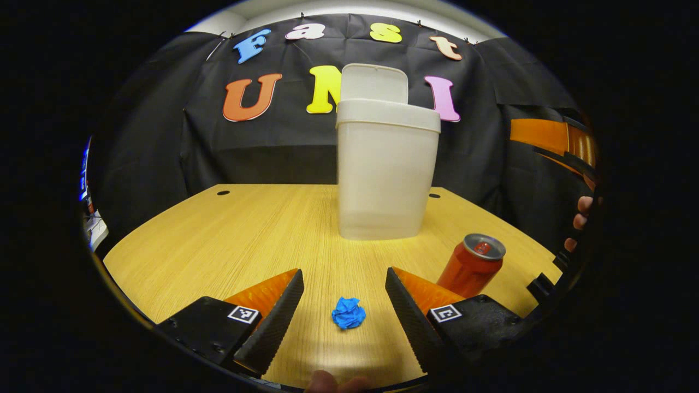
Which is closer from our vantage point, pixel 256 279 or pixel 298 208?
pixel 256 279

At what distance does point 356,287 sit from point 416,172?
22.7 cm

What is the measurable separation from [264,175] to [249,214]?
1.071ft

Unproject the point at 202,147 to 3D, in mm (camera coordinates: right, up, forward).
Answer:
(-697, 291, 586)

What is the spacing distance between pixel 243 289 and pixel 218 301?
149mm

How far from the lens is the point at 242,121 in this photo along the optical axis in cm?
58.4

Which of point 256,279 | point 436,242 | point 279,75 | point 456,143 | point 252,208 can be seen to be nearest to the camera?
point 256,279

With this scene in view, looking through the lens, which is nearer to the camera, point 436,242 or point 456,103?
point 436,242

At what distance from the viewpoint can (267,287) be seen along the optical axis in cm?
10.1

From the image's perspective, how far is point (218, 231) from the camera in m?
0.297

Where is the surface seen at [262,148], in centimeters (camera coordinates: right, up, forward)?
(-34.0, 24.2, 62.1)

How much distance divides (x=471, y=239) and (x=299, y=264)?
9.35 inches

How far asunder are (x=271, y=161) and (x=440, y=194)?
2.327 feet

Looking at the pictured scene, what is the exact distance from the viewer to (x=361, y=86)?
36.5cm

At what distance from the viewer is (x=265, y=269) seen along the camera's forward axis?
0.226 meters

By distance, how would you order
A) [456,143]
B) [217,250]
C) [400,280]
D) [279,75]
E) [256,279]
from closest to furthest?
[400,280]
[256,279]
[217,250]
[279,75]
[456,143]

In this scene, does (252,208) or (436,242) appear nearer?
(436,242)

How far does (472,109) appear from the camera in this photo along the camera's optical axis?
1.902ft

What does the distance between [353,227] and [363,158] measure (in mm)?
143

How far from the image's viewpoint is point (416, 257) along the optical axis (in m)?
0.274

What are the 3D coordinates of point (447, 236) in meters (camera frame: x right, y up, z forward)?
(0.226, -0.092, 0.338)

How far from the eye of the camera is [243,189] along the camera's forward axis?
58.3 centimetres

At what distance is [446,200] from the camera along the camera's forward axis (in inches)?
22.87
